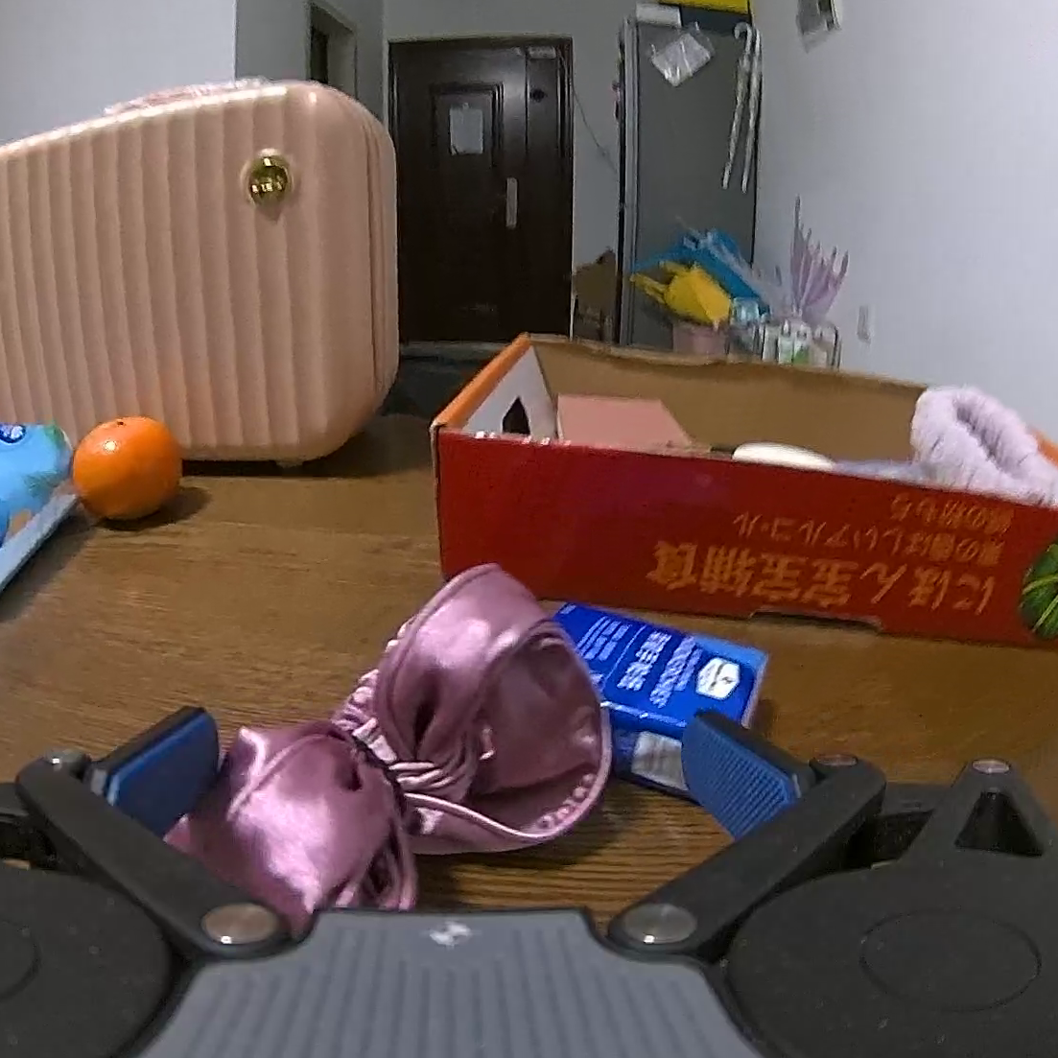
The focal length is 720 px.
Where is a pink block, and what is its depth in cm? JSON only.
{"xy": [614, 421], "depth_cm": 41.9}
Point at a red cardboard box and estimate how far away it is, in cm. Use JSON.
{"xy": [767, 546], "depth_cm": 25.7}
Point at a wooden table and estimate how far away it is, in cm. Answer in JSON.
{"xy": [279, 582], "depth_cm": 31.0}
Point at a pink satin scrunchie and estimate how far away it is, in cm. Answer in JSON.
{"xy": [440, 736], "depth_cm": 14.4}
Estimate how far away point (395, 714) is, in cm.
14.8
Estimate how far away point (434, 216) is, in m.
4.304
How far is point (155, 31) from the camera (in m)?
2.037
